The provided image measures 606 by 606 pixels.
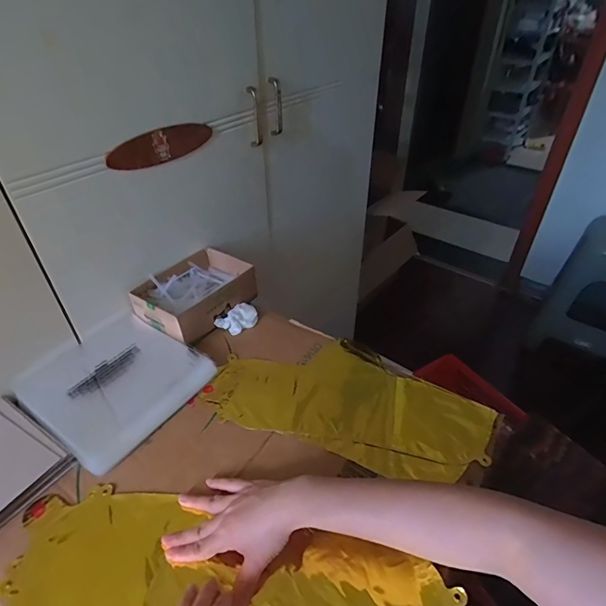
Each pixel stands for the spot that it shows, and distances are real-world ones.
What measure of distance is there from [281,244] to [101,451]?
1.078 m

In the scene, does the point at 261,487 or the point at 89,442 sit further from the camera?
the point at 89,442

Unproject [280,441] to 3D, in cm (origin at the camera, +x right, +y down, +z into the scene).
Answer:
(-2.9, 17.8, 51.7)

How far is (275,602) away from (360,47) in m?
1.201

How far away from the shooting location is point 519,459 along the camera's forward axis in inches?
30.62

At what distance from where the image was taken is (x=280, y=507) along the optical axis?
387 millimetres

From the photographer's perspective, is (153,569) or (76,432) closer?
(153,569)

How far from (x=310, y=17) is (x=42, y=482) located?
4.048 ft

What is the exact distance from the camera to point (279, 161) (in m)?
1.370

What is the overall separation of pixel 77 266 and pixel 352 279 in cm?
100.2

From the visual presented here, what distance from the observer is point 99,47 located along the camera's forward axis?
63.1 cm

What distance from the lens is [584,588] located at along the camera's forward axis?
289 mm

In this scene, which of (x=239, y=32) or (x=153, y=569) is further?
(x=239, y=32)

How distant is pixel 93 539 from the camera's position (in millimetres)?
430

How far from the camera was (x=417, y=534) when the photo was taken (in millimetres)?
358

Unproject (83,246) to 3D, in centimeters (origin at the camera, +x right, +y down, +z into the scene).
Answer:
(-36.5, -9.4, 66.5)

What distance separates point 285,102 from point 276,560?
4.104 ft

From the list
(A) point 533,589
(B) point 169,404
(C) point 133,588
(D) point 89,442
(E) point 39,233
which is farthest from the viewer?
(E) point 39,233

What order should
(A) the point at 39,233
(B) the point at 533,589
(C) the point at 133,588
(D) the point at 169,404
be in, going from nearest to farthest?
(B) the point at 533,589, (C) the point at 133,588, (D) the point at 169,404, (A) the point at 39,233

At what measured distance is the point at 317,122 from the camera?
1.276m

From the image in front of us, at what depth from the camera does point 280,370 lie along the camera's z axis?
0.603 metres

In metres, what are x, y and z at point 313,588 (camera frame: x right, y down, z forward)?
(0.011, 0.285, 0.400)

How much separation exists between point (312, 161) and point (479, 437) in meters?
1.049
